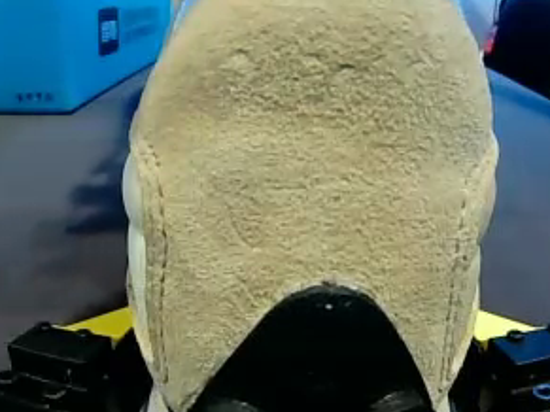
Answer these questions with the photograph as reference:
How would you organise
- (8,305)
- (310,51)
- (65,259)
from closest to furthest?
(310,51) → (8,305) → (65,259)

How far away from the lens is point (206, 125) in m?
0.07

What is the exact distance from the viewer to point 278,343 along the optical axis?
6.5 cm

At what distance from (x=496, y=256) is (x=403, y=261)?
151 millimetres

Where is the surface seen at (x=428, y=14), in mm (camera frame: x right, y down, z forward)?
(28, -35, 63)

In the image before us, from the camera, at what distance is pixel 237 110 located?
2.65 inches

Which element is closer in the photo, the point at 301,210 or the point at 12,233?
the point at 301,210

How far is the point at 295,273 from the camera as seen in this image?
0.07 metres

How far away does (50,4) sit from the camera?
11.80 inches

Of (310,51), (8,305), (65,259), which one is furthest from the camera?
(65,259)

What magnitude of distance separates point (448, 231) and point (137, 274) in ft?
0.20

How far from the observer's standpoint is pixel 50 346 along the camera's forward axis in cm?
7.6

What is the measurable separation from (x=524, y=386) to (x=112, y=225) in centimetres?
19.6

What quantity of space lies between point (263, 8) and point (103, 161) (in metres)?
0.24

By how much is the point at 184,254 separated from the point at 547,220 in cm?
24.0

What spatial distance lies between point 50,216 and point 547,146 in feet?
1.41

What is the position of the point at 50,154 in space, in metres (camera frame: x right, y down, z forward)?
(-0.177, -0.035, 0.277)

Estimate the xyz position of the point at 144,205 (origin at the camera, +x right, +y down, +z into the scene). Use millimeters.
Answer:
(-24, 0, 72)

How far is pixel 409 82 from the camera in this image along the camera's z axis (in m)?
0.07

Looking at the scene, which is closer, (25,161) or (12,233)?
(12,233)

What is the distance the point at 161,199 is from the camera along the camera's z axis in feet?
0.23

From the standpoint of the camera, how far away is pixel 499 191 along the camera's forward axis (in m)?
0.25

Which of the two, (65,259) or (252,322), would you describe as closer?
(252,322)
